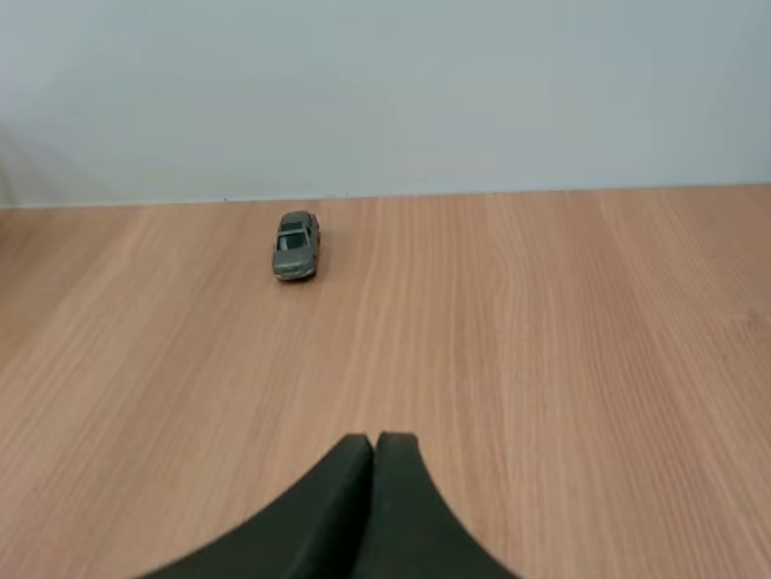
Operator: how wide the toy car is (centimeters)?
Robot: 2.9 cm
